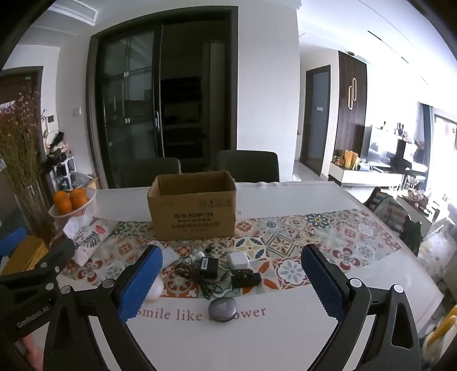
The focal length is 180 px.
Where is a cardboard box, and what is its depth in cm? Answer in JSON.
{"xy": [189, 206], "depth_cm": 43.6}
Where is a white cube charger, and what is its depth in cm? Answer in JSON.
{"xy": [238, 260], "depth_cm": 39.4}
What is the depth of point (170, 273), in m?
0.381
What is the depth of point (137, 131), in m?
1.514
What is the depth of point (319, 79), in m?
2.547
